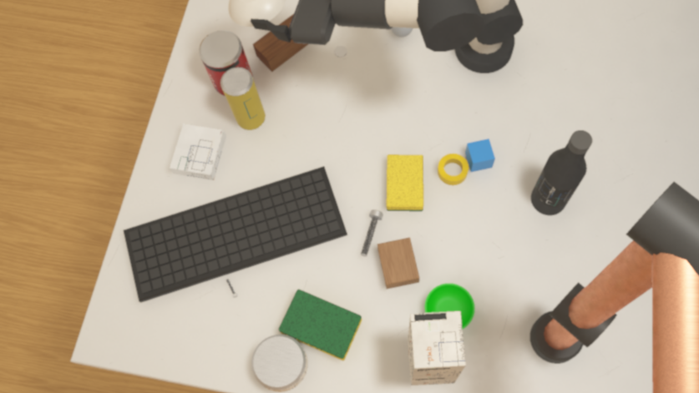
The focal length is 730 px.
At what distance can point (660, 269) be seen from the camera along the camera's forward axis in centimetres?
59.8

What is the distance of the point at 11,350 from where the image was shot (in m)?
2.107

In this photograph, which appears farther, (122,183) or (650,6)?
(122,183)

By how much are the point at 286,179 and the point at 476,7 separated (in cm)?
47.7

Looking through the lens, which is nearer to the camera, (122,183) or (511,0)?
(511,0)

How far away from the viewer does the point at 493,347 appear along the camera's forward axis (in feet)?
3.745

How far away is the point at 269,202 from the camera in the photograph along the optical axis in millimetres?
1234

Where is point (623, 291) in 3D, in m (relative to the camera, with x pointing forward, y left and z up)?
(0.740, -0.280, -0.097)

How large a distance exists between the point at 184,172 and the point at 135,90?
1247mm

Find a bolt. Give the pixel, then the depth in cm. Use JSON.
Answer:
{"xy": [371, 231], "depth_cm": 120.6}

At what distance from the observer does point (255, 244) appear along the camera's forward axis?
47.57 inches

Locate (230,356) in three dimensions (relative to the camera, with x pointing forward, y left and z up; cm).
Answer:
(116.0, 18.9, -25.6)

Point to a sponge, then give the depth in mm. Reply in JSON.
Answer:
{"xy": [321, 324], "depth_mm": 1144}

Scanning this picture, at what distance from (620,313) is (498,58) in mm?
482

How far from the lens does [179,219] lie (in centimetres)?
123.2

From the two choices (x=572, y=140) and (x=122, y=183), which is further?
(x=122, y=183)

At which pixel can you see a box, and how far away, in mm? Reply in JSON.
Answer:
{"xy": [435, 348], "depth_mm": 956}

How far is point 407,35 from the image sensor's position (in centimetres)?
134.0

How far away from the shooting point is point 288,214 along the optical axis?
48.30 inches

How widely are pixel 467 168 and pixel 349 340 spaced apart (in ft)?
1.152
